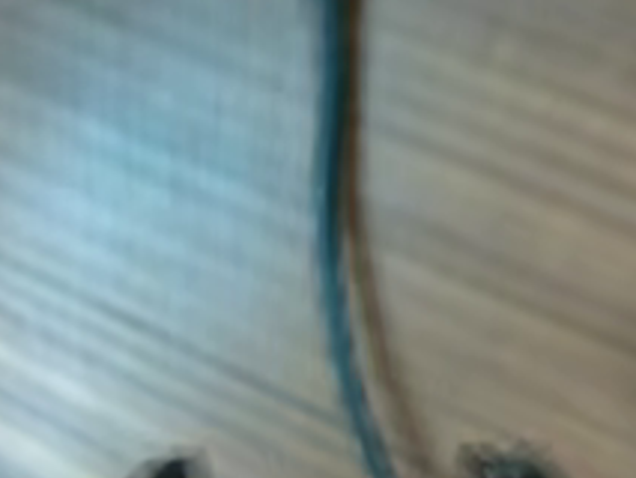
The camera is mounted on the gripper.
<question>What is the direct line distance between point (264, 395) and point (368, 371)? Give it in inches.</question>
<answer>I get 0.9 inches.</answer>
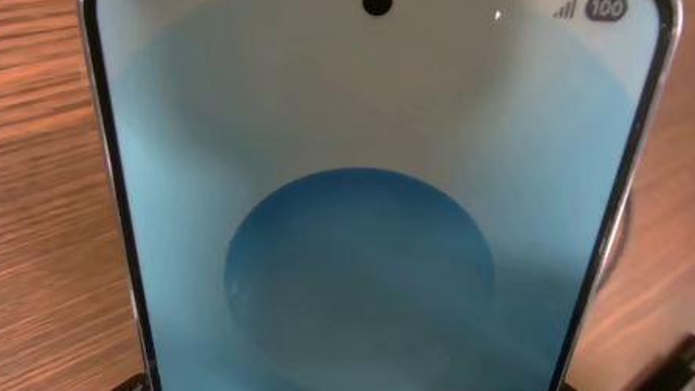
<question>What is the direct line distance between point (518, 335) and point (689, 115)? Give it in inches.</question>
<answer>I get 12.9 inches.</answer>
